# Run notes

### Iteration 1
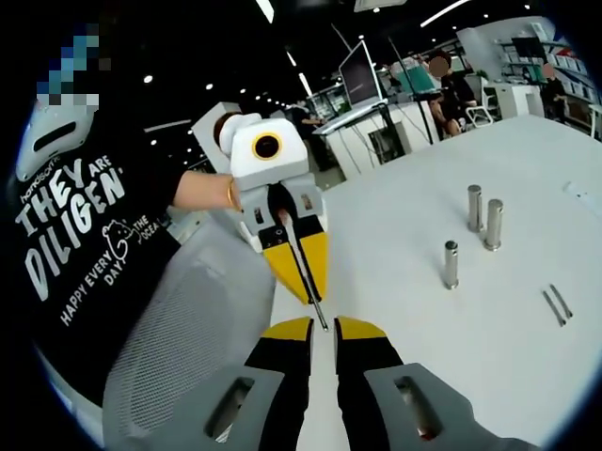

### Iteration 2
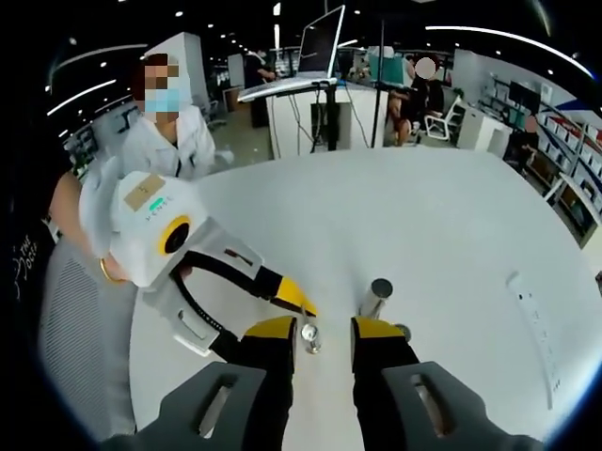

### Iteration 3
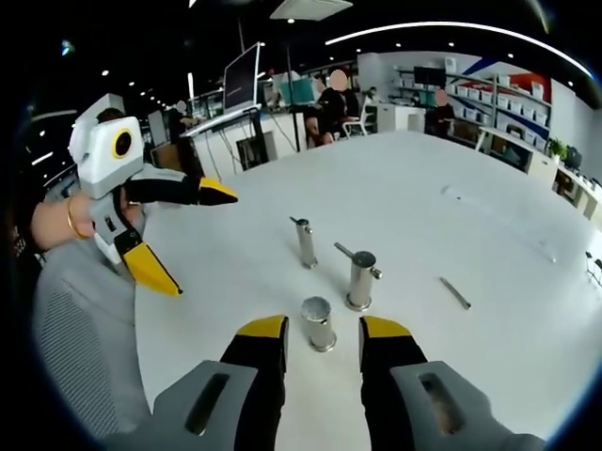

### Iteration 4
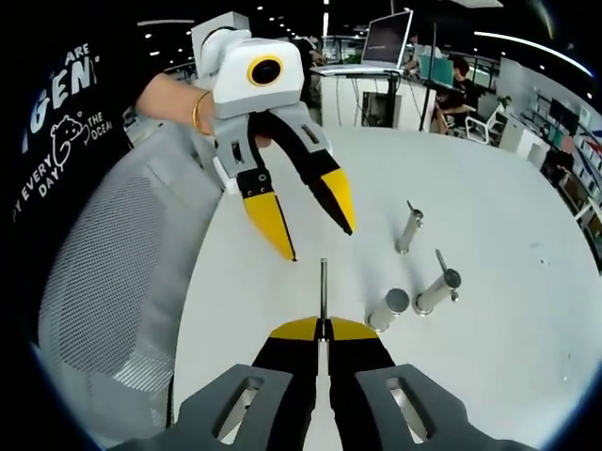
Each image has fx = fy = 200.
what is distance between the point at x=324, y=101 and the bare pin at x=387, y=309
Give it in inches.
79.3 in.

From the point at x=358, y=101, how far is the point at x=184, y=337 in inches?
80.1 in.

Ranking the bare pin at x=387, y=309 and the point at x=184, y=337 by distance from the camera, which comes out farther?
The point at x=184, y=337.

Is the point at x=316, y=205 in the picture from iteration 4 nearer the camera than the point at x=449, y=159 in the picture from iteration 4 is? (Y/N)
Y.

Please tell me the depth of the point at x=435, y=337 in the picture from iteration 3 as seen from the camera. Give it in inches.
5.7 in.

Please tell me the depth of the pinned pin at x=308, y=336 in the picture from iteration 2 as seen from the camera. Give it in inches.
5.1 in.

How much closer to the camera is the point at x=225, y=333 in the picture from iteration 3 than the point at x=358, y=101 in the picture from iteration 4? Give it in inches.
55.7 in.

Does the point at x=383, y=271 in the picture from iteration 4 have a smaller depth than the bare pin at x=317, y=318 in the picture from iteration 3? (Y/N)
N.

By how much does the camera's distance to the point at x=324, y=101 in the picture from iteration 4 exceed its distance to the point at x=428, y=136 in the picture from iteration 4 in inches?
46.6 in.

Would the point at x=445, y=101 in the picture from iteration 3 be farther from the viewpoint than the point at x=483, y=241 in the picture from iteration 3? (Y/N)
Y.

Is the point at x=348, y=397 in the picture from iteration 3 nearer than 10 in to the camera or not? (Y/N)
Y.

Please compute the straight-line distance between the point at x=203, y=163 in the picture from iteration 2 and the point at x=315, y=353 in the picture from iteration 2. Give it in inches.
32.8 in.

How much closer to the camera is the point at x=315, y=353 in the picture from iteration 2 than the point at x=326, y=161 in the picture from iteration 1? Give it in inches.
139.3 in.

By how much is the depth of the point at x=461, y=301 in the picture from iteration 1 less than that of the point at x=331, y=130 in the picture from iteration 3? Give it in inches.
77.3 in.

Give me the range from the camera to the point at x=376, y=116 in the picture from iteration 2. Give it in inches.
59.2 in.

